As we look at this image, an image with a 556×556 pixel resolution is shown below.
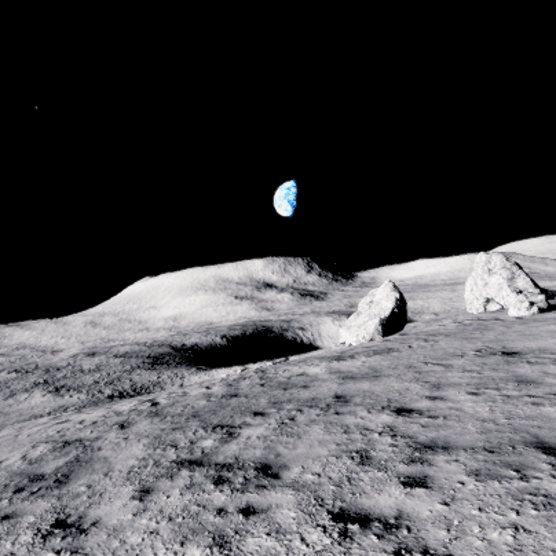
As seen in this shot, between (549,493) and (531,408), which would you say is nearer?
(549,493)

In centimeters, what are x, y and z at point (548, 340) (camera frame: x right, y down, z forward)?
(858, 198, 1352)

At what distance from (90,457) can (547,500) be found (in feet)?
28.8

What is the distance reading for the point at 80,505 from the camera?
7229 millimetres

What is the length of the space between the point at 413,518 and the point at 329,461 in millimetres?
2201

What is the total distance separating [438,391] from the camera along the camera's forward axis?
32.3 ft

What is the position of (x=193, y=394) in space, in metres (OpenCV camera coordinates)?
(-3.07, 4.30, 17.23)

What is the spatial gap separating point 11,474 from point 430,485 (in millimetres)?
8685

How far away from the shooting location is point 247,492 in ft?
20.9

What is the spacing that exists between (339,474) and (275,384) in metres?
9.34

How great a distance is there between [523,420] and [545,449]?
129 centimetres

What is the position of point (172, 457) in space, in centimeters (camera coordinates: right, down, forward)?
(-192, 334, 877)

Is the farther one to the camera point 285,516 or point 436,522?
point 285,516

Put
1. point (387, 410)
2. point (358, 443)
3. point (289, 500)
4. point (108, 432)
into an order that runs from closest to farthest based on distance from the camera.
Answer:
point (289, 500) → point (358, 443) → point (387, 410) → point (108, 432)

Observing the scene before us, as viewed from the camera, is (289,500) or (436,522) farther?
(289,500)

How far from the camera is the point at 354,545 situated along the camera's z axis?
450 centimetres

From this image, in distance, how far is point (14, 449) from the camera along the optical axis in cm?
1268

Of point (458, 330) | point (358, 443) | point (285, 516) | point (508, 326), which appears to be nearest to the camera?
point (285, 516)

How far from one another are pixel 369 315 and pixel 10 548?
3920 centimetres

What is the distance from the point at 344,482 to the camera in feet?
19.6

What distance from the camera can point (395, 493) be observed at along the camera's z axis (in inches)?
210

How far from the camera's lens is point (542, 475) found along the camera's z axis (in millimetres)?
5029

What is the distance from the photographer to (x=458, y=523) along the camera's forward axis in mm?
4426
